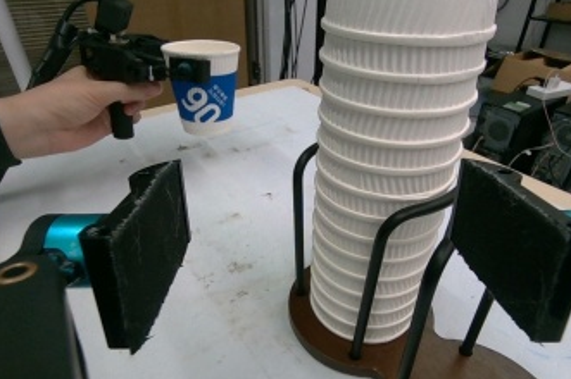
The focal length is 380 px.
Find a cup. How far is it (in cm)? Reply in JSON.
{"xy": [202, 61], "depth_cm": 37.1}
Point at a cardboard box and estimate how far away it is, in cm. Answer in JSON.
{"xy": [527, 66], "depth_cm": 224.6}
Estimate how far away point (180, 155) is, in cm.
49.7
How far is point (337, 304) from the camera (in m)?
0.242
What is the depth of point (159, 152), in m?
0.505
